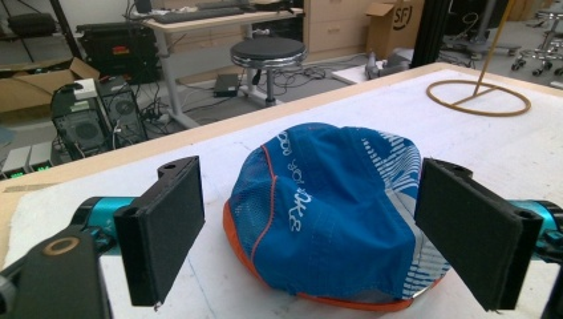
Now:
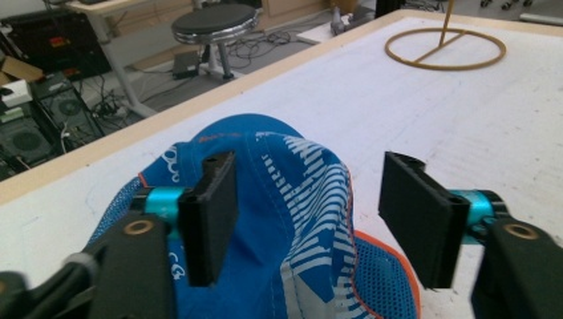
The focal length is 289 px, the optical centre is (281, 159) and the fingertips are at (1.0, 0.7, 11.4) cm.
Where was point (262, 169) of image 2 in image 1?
[361, 147]
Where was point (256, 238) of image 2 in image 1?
[354, 188]
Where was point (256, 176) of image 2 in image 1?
[356, 151]
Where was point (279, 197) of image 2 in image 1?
[371, 164]
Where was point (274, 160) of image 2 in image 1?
[369, 142]
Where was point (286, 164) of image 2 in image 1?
[378, 145]
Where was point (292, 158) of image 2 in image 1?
[383, 142]
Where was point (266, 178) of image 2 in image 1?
[363, 153]
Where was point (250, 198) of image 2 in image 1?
[349, 164]
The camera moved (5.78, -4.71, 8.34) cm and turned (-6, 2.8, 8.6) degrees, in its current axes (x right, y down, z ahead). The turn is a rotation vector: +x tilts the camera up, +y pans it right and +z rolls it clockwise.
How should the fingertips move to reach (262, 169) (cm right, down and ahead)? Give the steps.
Match in image 1: (361, 147)
Lens distortion: small
Without the rotation = (361, 147) rotated by (6, -2.8, -8.6) degrees = (342, 106)
Disparity in x = 342 - 262 = 80 px
Pixels from centre = 342 - 281 = 61 px
Depth = (focal length * move right - pixels from centre * move ahead) / disparity = (289 * 5.78 - 61 * 8.34) / 80 = (1670.42 - 508.74) / 80 = 1161.68 / 80 = 14.5 cm
Right of the camera = (x - centre x) * depth / focal length = (262 - 281) * 14.5 / 289 = -1.0 cm
Down from the camera = (y - centre y) * depth / focal length = (169 - 159) * 14.5 / 289 = 0.5 cm
Offset = (right, down, depth) - fingertips = (-1.0, 0.5, 14.5) - (1.0, 0.7, 11.4) = (-2.0, -0.2, 3.1) cm
Between the fingers? no
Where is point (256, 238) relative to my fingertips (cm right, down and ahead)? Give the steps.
Match in image 1: (354, 188)
Lens distortion: small
Without the rotation = (354, 188) rotated by (6, -2.8, -8.6) degrees = (340, 148)
Disparity in y = 148 - 238 = -90 px
Pixels from centre = 148 - 159 = -11 px
Depth = (focal length * move down - pixels from centre * move ahead) / disparity = (289 * (-4.71) - (-11) * 8.34) / (-90) = (-1361.19 - (-91.74)) / (-90) = -1269.45 / (-90) = 14.1 cm
Right of the camera = (x - centre x) * depth / focal length = (256 - 281) * 14.1 / 289 = -1.2 cm
Down from the camera = (y - centre y) * depth / focal length = (238 - 159) * 14.1 / 289 = 3.9 cm
Offset = (right, down, depth) - fingertips = (-1.2, 3.9, 14.1) - (1.0, 0.7, 11.4) = (-2.2, 3.2, 2.7) cm
Between the fingers? no
